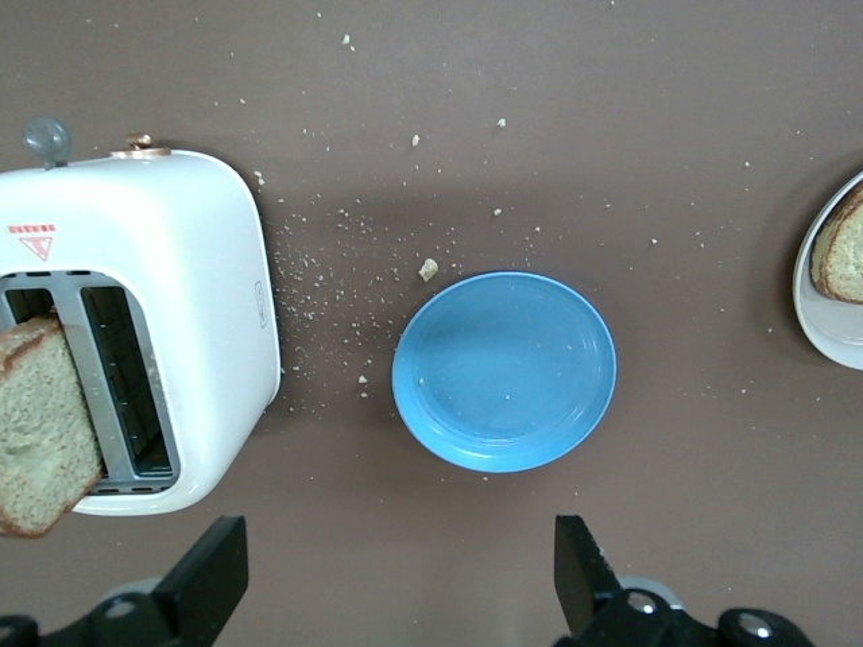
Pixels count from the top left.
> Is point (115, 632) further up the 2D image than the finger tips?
no
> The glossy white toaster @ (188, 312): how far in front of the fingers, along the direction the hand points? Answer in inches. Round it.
about 6 inches
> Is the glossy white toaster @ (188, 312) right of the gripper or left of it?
left
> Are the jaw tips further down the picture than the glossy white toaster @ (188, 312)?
yes
